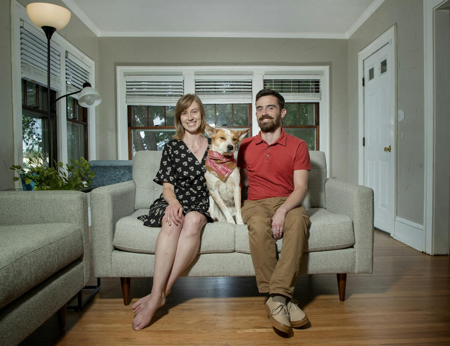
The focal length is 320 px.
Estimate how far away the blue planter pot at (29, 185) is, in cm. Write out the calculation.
Opposite edges: (23, 174), (23, 190)
Actual size ≈ 10.3 cm
Apparent size = 190 - 174 = 16 px
Distance = focal length × actual size / apparent size = 320 × 10.3 / 16 = 206.0 cm
